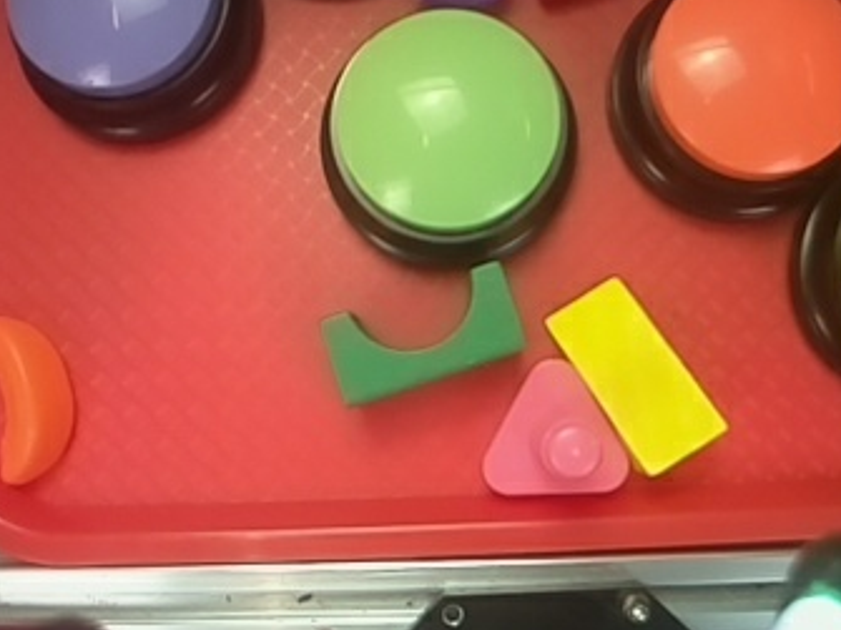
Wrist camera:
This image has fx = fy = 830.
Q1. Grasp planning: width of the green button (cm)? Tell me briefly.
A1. Approximately 7.2 centimetres.

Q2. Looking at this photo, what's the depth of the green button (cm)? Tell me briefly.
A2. Around 25.6 centimetres.

